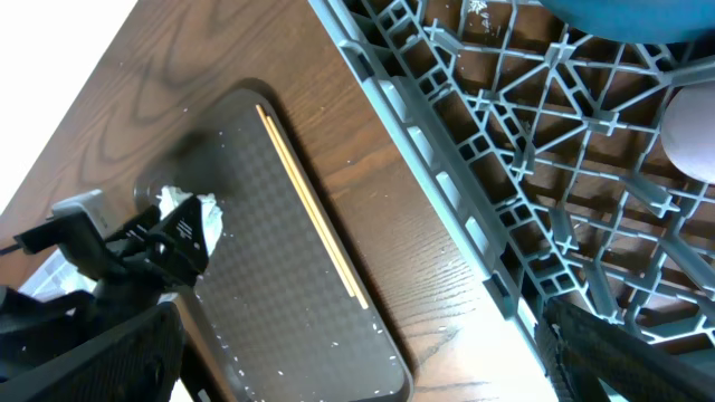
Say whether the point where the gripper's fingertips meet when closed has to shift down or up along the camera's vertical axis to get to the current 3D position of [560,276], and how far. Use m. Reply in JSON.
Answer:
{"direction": "down", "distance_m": 0.030}

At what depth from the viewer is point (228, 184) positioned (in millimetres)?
456

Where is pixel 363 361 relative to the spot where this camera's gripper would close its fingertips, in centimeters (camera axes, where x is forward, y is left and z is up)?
(33.4, -1.1, -15.8)

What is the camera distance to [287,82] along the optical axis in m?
0.39

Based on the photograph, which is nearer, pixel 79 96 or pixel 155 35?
pixel 155 35

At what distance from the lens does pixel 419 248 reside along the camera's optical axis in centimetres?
36.8

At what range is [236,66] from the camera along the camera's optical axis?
414 mm

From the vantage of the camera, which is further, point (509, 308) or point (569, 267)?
point (569, 267)

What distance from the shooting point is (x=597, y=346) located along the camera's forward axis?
0.239ft

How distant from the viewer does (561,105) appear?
27.6cm

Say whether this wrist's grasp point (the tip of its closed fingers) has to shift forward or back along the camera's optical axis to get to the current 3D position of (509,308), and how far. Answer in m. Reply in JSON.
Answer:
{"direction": "forward", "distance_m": 0.152}

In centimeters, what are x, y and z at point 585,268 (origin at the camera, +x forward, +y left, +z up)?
(28.4, -18.3, -5.5)

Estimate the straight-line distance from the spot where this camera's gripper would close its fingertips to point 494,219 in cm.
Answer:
23.8

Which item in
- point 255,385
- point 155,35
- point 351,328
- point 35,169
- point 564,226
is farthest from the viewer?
point 35,169

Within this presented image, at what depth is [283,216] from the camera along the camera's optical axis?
43.1 cm

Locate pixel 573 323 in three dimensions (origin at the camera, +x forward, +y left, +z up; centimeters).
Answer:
(8.1, -4.9, -2.8)

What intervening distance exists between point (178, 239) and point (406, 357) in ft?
0.90

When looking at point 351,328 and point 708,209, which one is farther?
point 351,328

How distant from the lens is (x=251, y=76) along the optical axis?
16.06 inches

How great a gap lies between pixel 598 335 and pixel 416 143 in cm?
19.2

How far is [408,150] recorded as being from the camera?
0.25m

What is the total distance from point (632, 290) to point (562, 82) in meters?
0.18

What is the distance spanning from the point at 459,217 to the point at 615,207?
13.6cm

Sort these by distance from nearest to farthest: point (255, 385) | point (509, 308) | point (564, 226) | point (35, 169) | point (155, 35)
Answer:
point (509, 308)
point (564, 226)
point (155, 35)
point (255, 385)
point (35, 169)

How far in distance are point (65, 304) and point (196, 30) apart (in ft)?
1.04

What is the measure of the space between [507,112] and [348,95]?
0.501ft

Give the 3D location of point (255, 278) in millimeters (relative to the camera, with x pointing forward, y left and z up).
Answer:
(475, 130, -104)
